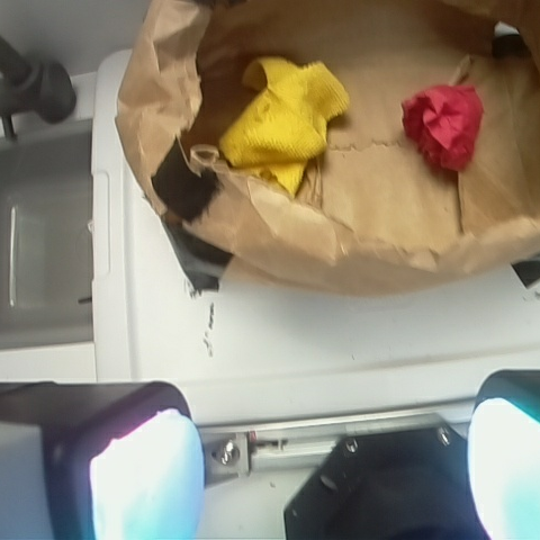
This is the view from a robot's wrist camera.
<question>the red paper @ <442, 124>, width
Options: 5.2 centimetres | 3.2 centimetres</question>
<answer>5.2 centimetres</answer>
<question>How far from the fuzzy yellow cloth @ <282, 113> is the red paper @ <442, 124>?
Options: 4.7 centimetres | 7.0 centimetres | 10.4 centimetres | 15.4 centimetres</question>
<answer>10.4 centimetres</answer>
